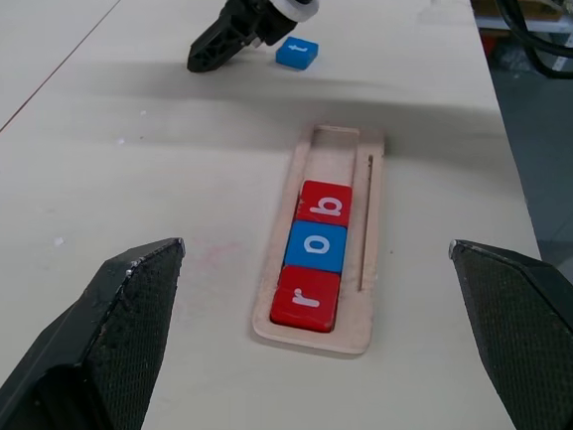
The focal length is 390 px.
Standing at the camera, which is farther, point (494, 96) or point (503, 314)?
point (494, 96)

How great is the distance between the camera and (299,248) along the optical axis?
21.5cm

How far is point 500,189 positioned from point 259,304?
175 millimetres

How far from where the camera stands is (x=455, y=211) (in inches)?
9.58

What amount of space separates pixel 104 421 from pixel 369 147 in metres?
0.242

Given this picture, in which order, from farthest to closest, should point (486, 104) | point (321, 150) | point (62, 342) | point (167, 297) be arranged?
1. point (486, 104)
2. point (321, 150)
3. point (167, 297)
4. point (62, 342)

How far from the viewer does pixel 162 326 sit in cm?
8.5

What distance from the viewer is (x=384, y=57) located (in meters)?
0.358

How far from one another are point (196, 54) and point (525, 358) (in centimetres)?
31.9

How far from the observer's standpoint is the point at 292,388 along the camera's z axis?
17.6 centimetres

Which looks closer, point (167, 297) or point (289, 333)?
point (167, 297)

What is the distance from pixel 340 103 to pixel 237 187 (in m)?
0.117

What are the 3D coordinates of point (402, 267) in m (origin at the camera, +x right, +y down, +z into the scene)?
(0.064, 0.029, 0.217)

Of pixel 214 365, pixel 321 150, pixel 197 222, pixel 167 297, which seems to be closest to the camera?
pixel 167 297

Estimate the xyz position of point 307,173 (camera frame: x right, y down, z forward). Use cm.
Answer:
(1.3, -2.7, 25.7)

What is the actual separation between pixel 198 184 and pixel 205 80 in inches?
4.53

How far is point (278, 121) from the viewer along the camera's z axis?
29.3cm

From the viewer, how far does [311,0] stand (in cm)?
29.4

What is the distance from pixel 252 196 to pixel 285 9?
143mm

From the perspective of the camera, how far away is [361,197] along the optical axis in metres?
0.244

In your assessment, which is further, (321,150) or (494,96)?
(494,96)

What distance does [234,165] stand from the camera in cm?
26.2

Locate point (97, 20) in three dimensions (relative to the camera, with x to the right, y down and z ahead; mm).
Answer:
(-186, -192, 382)
